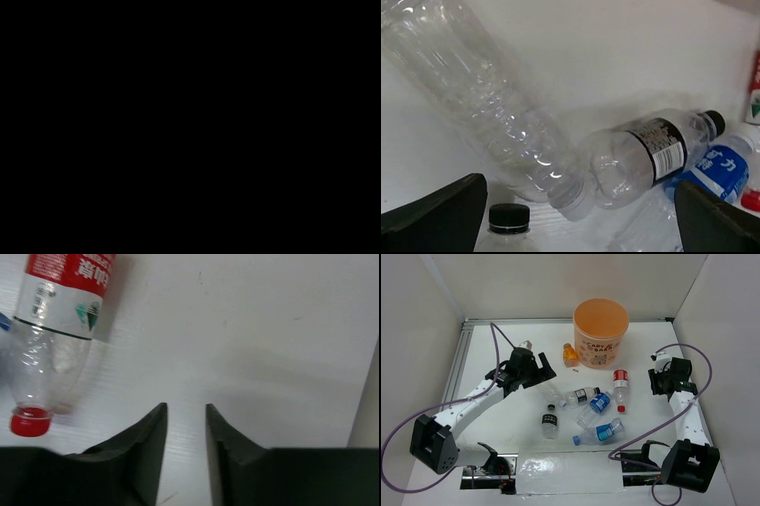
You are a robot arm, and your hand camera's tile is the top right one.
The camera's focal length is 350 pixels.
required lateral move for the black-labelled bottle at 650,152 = right
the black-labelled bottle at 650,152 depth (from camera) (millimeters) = 289
